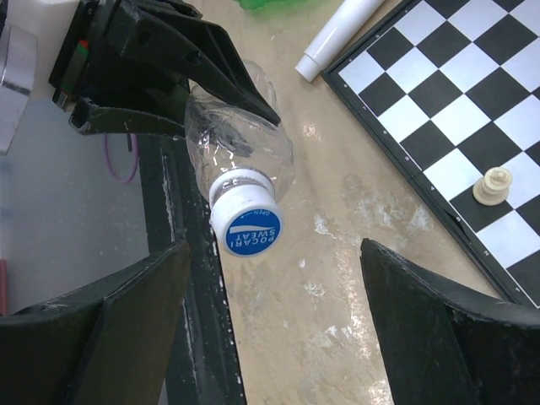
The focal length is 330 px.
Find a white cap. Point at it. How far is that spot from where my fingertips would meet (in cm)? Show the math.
Where the fingertips would meet: at (273, 247), depth ≈ 14.9 cm
White cap: at (246, 215), depth ≈ 13.4 cm
Forward = object depth - fingertip depth = 13.4 - 14.9 = -1.5 cm
Right of the fingertips ≈ -1.1 cm
Down from the fingertips ≈ -1.5 cm
Total distance = sqrt(forward^2 + right^2 + down^2) = sqrt((-1.5)^2 + (-1.1)^2 + (-1.5)^2) = 2.4 cm
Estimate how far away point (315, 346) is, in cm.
35.3
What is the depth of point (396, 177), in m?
0.339
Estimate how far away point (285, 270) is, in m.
0.380
